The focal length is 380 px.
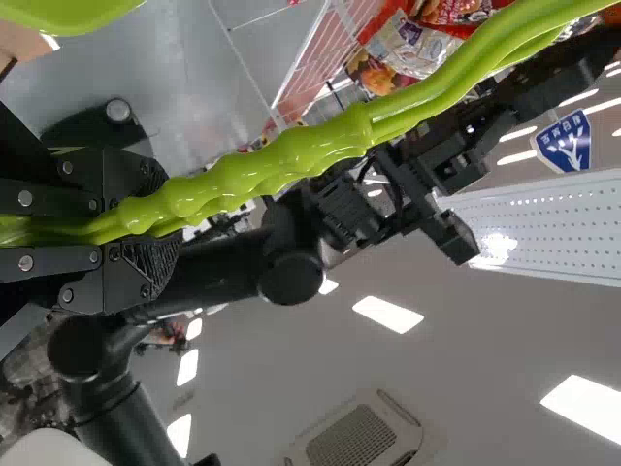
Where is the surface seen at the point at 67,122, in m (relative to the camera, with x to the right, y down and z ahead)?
(-1.635, -0.719, 2.546)

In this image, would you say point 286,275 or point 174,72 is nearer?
point 286,275

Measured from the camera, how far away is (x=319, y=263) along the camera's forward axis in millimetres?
402

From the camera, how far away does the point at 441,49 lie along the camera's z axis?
1.744ft

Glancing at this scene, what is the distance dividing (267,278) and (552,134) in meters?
2.700

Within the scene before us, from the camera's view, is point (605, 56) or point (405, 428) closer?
point (605, 56)

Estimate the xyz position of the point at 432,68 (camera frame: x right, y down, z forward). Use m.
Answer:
(0.185, -0.243, 0.573)

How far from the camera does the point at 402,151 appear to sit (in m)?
0.364

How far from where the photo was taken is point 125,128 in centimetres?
266.3

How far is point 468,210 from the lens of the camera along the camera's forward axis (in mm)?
783

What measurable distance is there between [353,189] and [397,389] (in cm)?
262.0

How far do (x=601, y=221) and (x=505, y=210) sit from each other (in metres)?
0.168

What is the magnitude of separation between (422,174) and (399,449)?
2.239m

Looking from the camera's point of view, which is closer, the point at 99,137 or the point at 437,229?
the point at 437,229

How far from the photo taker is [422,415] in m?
2.348

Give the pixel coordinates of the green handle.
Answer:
(282,165)

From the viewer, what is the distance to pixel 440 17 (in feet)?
1.539

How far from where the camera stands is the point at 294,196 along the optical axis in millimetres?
439
